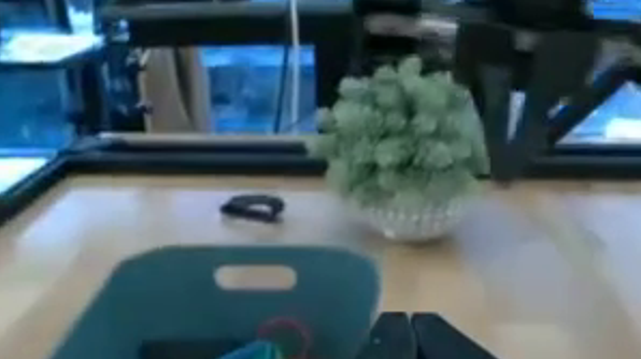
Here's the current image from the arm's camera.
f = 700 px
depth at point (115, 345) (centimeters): 35.9
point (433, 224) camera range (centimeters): 56.5
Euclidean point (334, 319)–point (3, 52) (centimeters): 212.9
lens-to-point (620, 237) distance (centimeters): 60.4
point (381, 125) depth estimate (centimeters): 53.1
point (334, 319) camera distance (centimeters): 40.3
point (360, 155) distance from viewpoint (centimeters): 54.5
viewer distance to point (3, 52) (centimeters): 221.7
